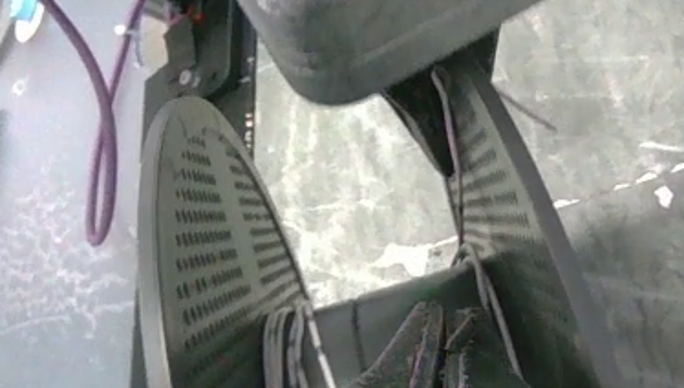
farther one between pixel [522, 112] and pixel [675, 315]: Pixel [522, 112].
farther one between pixel [679, 138] and pixel [114, 277]: Pixel [114, 277].
farther one between pixel [130, 312] and pixel [372, 169]: Pixel [130, 312].
est. distance pixel [372, 169] to pixel [679, 138]: 7in.
pixel [117, 149] observed depth: 24in.
range pixel [117, 149] to pixel [675, 315]: 18in.
point-to-point distance pixel [522, 112]–pixel [130, 312]: 13in.
